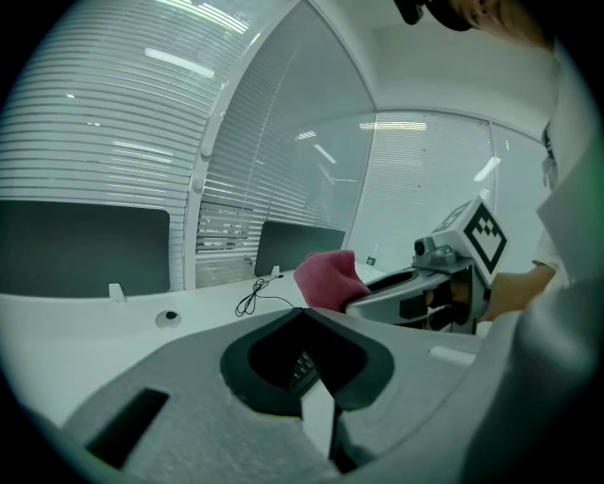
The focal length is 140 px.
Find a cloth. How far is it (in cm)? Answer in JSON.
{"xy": [326, 276], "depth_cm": 14.2}
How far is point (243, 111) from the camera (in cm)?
36.5
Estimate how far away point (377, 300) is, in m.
0.12
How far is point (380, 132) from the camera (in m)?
1.12
